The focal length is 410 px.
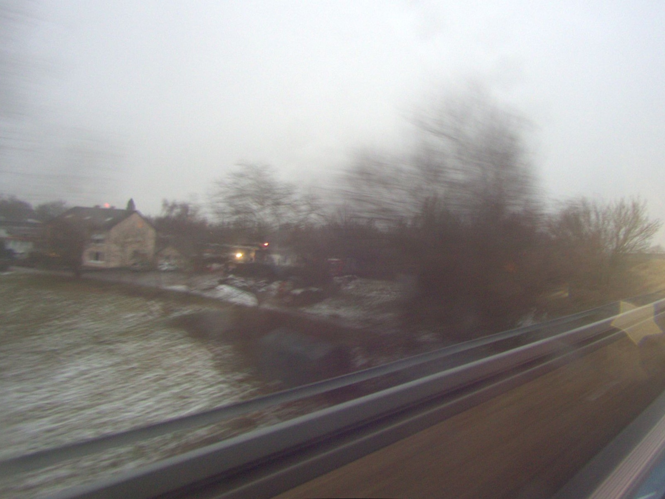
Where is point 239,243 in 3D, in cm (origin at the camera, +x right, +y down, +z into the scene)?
(-709, -47, 3189)

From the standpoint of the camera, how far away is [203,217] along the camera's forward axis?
1489 inches

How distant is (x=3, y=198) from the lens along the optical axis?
8345 millimetres

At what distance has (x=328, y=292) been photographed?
994 cm

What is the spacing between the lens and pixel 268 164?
113 ft

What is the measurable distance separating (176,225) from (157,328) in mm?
7827

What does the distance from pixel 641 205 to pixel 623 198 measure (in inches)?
44.7

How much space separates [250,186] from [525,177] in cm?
2579

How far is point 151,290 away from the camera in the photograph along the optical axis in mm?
51276

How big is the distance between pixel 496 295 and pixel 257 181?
2808 cm

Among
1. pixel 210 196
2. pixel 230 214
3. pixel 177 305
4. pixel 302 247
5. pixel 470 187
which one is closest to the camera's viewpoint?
pixel 470 187

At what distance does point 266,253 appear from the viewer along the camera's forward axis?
36.2m

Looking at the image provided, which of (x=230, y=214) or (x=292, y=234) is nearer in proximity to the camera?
(x=292, y=234)

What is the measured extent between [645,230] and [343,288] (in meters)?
26.8

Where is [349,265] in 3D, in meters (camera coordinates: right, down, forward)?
(0.44, 0.39, 10.55)

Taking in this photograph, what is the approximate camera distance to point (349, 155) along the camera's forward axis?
8.89m

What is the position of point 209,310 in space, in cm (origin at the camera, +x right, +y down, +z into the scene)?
(-1226, 582, 4207)

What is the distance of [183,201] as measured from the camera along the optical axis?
1443 inches

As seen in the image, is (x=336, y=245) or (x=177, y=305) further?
(x=177, y=305)

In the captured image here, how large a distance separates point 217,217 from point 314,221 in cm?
2587

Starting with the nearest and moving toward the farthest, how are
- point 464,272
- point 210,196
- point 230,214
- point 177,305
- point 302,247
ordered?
point 464,272 < point 302,247 < point 230,214 < point 210,196 < point 177,305

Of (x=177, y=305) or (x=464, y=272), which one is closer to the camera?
(x=464, y=272)

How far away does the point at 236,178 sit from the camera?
33.7 metres
